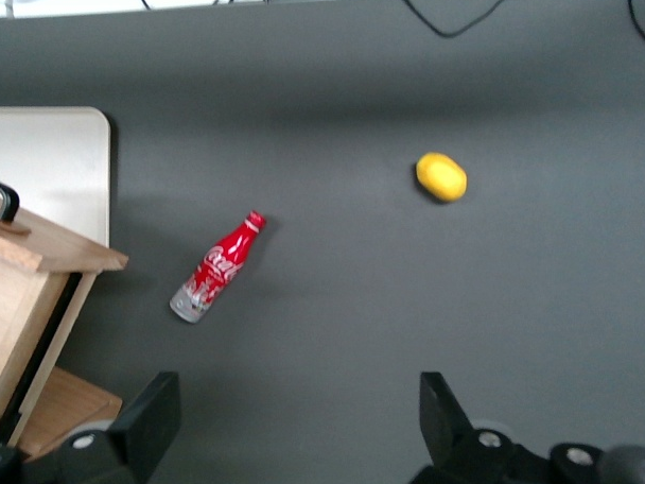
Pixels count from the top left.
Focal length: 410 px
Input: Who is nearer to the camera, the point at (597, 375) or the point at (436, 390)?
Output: the point at (436, 390)
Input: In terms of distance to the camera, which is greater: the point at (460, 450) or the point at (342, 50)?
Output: the point at (342, 50)
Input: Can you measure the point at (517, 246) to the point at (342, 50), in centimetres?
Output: 42.2 cm
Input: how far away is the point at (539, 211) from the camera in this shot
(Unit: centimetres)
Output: 64.9 cm
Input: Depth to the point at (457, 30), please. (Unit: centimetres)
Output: 65.1 cm
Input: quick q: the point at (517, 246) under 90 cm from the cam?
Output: yes
